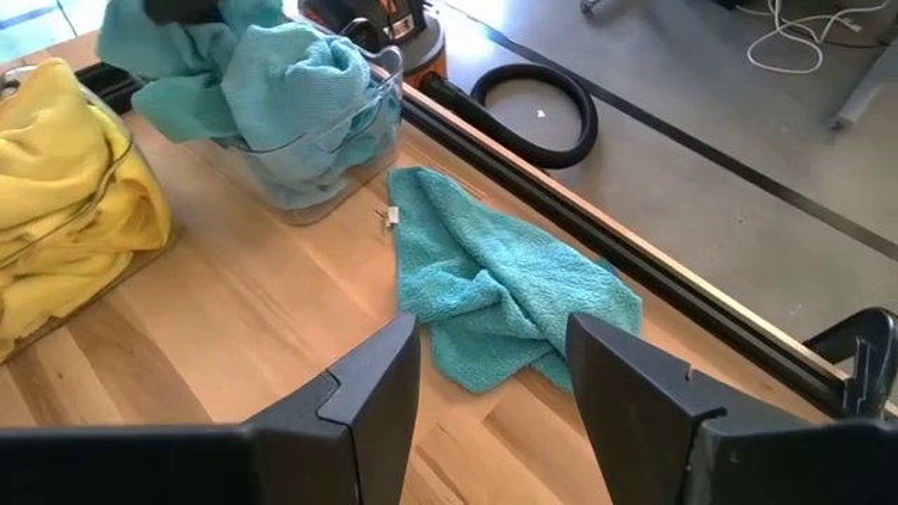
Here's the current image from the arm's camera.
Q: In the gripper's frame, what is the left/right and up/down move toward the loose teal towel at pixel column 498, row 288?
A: 0.8 inches right, 3.6 inches down.
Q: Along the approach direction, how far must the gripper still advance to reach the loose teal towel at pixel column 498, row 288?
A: 8.7 inches.
